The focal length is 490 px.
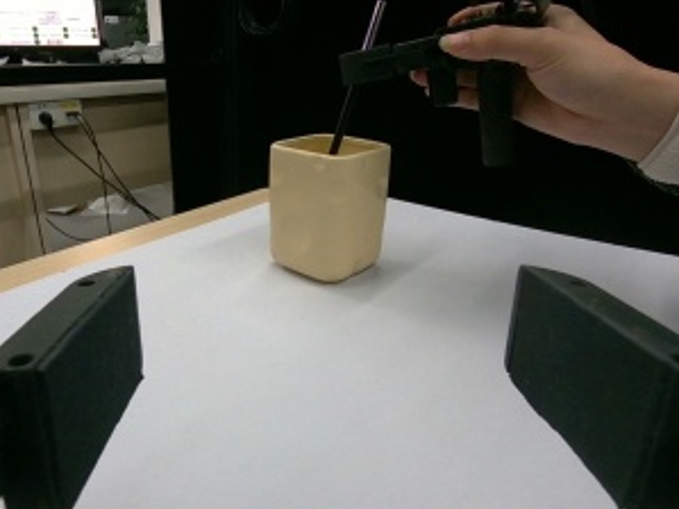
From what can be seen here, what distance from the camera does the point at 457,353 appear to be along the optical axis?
1.116 ft

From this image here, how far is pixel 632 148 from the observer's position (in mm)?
371

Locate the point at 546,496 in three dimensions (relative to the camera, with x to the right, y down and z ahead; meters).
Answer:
(0.095, 0.112, 0.237)

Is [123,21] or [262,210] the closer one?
[262,210]

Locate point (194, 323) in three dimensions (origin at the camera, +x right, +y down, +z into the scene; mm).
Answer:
(-105, 50, 347)

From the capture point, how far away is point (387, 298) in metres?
0.405

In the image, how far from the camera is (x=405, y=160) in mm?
1146

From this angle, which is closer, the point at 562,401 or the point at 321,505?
the point at 562,401

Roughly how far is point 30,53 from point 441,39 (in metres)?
1.676

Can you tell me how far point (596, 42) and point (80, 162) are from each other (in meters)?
1.528

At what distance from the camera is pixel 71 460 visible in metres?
0.069

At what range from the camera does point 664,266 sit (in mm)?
509

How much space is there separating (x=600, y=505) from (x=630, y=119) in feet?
0.817

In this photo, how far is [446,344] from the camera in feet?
1.144

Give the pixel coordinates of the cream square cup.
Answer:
(328,210)

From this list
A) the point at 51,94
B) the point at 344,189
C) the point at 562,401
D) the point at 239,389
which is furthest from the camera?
the point at 51,94

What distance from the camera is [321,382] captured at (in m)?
0.298

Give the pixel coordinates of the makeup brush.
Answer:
(341,123)

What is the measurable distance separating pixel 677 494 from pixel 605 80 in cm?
32.7
